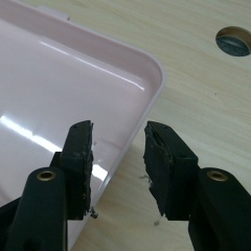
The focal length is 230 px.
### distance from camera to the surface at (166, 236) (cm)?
roughly 21.4 centimetres

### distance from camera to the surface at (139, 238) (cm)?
roughly 21.2 centimetres

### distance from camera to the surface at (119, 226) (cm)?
roughly 21.5 centimetres

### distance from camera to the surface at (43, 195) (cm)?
roughly 5.9 centimetres

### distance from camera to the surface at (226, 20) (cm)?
roughly 32.1 centimetres

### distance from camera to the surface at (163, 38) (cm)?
roughly 30.6 centimetres

